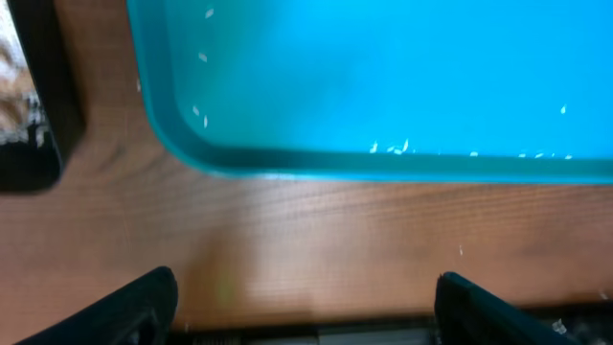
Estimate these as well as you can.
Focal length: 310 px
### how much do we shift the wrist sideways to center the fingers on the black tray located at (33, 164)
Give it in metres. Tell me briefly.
About 0.172 m left.

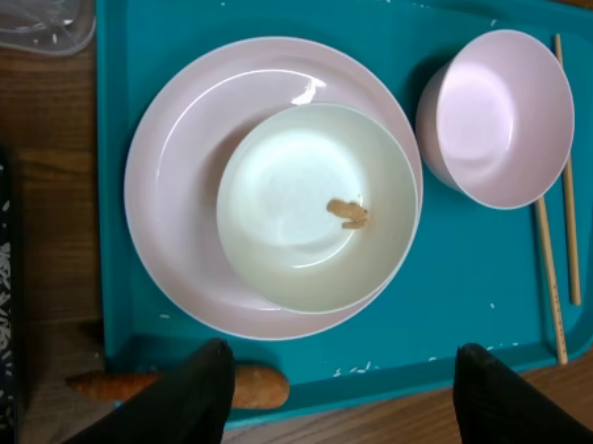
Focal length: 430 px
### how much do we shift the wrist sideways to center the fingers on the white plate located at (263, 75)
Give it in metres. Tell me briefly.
About 0.049 m left.

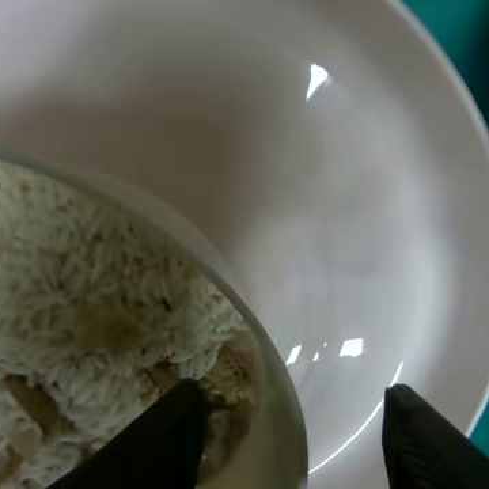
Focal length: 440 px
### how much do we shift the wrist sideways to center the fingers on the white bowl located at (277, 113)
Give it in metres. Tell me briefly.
About 0.003 m left.

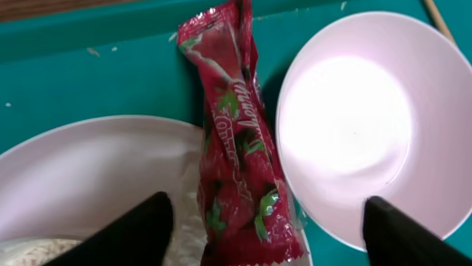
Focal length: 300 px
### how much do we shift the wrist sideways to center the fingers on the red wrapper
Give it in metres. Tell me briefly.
About 0.008 m left.

